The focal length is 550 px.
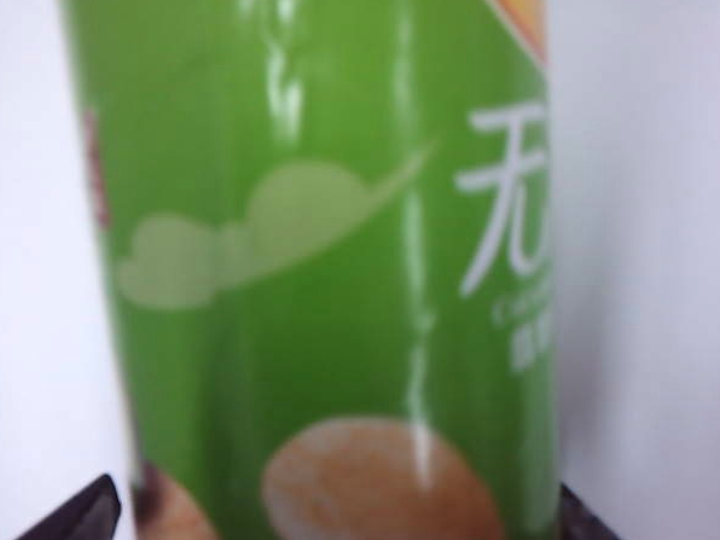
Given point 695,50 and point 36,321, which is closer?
point 695,50

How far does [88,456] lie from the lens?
0.587 feet

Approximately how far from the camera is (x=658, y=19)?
11.5 cm

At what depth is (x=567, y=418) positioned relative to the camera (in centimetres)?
13.3

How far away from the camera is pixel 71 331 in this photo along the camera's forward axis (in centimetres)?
17.3

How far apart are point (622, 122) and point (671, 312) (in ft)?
0.145

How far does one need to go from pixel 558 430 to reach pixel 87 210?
5.65 inches

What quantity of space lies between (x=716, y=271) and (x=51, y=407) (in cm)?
19.3

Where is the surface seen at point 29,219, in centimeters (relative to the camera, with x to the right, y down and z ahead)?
(-10.0, -1.5, 17.1)

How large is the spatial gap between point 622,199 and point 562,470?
0.222ft

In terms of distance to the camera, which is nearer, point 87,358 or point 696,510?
point 696,510

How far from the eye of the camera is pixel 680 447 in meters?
0.126

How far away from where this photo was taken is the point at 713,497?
125 mm

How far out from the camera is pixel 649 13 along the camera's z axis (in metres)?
0.116

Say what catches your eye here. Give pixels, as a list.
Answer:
- green wall [332,227]

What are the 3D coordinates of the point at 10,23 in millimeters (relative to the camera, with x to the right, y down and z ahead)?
(-100, -71, 162)

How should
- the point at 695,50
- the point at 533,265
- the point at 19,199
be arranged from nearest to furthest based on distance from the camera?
the point at 533,265 → the point at 695,50 → the point at 19,199

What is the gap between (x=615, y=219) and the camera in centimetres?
12.3
